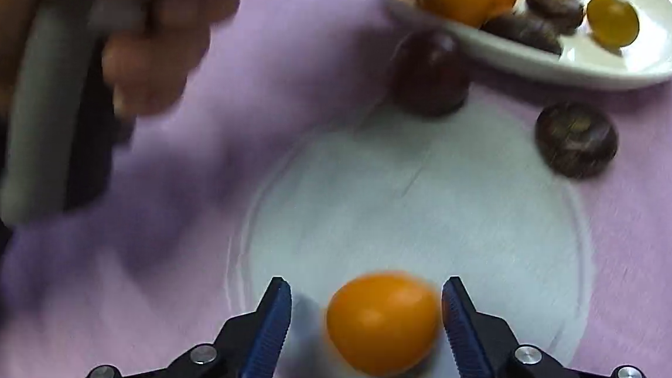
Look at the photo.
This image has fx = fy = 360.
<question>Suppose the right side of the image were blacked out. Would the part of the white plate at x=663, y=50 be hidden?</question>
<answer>Yes.</answer>
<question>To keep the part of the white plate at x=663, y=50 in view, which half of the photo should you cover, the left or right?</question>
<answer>Left.</answer>
